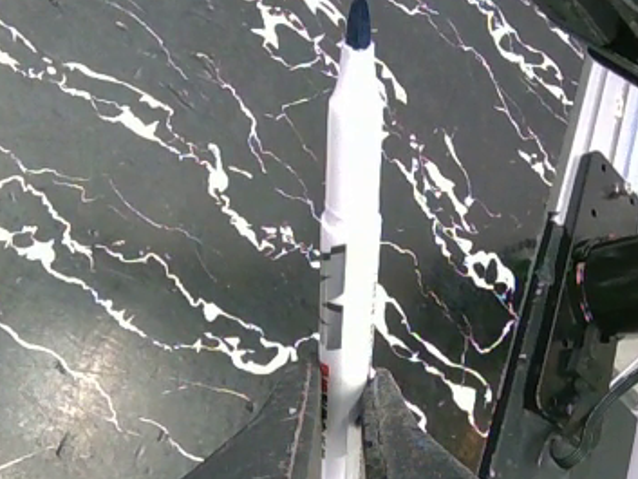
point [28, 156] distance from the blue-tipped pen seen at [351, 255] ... 0.180 m
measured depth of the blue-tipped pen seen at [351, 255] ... 0.117 m
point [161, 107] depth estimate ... 0.295 m
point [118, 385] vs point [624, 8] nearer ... point [624, 8]
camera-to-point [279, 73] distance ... 0.337 m
